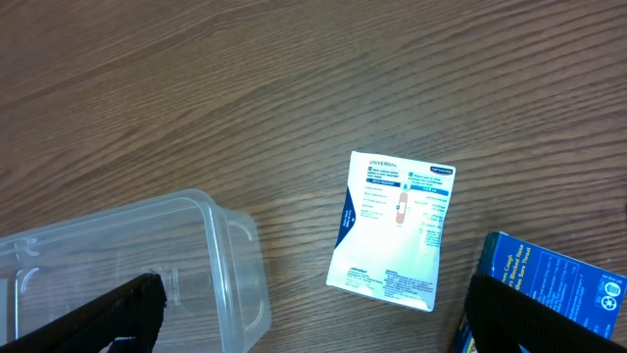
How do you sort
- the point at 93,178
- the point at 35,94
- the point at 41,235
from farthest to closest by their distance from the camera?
the point at 35,94
the point at 93,178
the point at 41,235

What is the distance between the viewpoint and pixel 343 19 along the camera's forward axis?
12.59 inches

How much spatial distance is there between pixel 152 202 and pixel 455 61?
0.28 m

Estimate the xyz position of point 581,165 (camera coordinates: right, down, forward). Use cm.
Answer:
(21.6, -0.8, 25.0)

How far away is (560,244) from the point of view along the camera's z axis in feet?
0.80

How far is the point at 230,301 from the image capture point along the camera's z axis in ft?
0.67

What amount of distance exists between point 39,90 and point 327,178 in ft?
1.29

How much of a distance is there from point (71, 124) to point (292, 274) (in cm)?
32.6

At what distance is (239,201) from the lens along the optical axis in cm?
31.3

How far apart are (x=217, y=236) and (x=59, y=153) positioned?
0.30 metres

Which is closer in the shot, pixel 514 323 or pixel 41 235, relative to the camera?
pixel 514 323

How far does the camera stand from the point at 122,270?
0.33 m

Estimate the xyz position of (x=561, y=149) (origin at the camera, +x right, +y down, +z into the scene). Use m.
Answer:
(0.204, -0.021, 0.255)

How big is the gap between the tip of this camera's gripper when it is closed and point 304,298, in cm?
20.3

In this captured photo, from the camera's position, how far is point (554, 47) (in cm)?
26.9

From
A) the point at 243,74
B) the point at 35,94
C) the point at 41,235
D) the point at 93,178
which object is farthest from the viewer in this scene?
the point at 35,94

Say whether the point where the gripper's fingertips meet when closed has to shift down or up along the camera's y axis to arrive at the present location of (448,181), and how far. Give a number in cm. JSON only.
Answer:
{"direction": "up", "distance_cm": 3.0}

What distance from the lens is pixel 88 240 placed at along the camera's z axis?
0.35 metres

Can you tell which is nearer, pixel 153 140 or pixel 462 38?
pixel 462 38

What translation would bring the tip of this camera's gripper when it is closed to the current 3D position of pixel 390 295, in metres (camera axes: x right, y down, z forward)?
(0.059, 0.053, 0.137)

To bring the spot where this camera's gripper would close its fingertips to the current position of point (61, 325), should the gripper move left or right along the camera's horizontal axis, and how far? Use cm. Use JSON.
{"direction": "left", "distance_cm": 5.0}

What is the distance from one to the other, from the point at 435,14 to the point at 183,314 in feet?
1.23

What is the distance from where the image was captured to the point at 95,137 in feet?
1.21

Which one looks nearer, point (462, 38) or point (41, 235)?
point (41, 235)

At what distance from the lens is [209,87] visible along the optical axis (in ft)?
1.13

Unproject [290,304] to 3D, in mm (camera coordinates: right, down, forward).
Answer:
(-18, 116, 285)

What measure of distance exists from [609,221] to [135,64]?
48.4 cm
